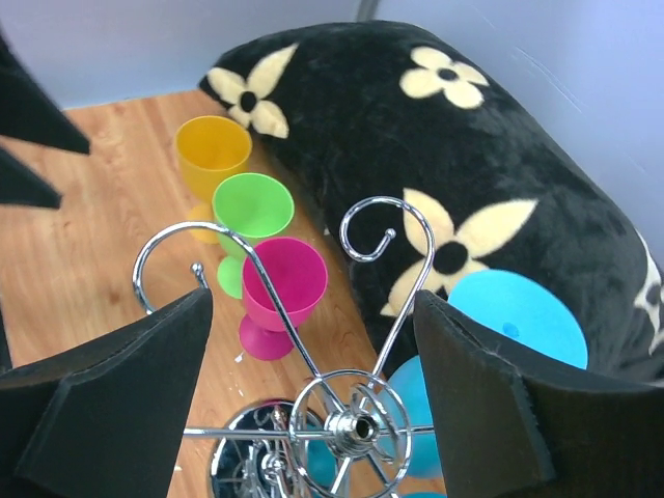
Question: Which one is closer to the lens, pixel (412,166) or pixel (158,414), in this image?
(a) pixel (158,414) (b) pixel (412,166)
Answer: (a)

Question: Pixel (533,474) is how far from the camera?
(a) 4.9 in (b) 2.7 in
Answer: (b)

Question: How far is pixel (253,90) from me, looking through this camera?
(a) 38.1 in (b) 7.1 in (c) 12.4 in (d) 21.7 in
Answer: (d)

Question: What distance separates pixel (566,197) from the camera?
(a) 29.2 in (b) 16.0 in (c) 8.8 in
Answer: (b)

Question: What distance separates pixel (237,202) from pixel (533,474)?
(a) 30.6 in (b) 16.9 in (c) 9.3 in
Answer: (b)

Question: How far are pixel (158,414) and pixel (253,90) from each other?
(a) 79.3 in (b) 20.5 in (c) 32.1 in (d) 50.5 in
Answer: (b)

